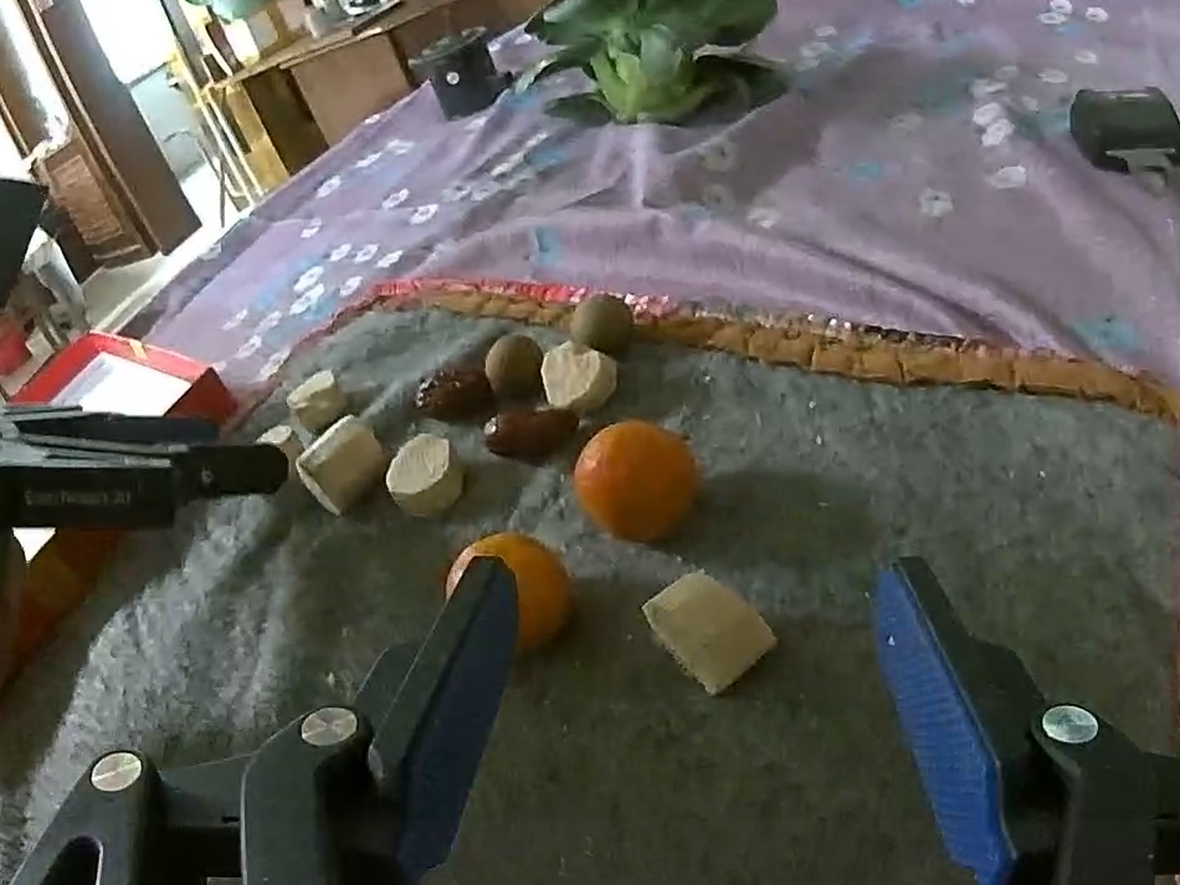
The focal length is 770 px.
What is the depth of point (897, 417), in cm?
22.4
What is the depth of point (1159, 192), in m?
0.280
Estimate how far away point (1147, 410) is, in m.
0.186
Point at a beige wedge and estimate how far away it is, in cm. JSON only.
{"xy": [711, 637], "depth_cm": 16.7}
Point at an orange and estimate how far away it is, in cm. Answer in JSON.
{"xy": [537, 593], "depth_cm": 19.0}
